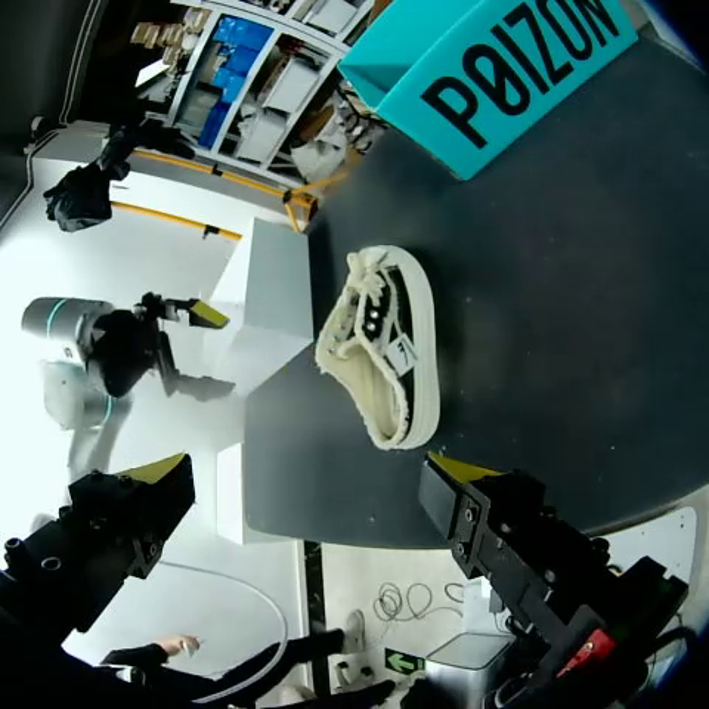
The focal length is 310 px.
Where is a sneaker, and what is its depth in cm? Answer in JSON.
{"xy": [377, 336], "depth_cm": 31.3}
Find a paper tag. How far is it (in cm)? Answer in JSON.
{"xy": [401, 353], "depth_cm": 31.0}
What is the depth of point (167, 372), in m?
0.36
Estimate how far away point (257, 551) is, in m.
1.46
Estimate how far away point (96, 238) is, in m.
1.67
